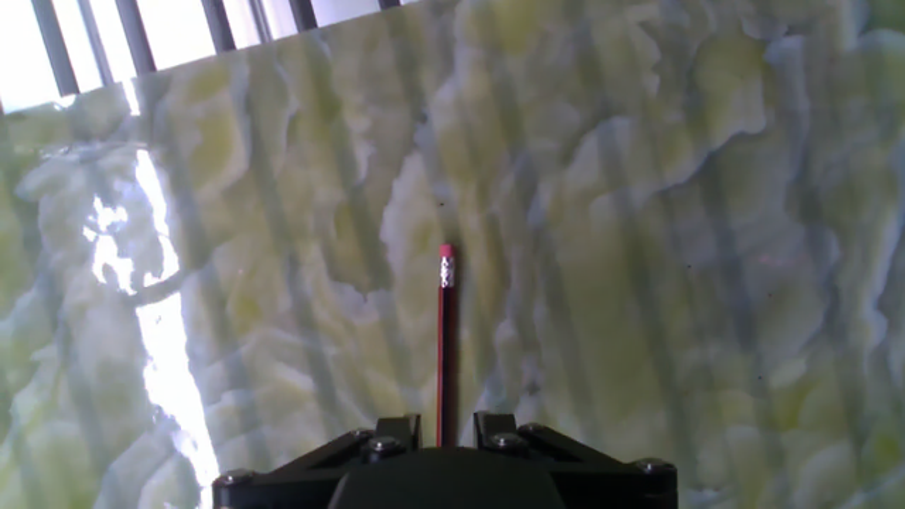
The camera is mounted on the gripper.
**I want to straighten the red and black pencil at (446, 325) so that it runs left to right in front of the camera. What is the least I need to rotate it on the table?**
Roughly 90 deg.

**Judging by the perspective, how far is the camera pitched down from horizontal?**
Roughly 83 deg.

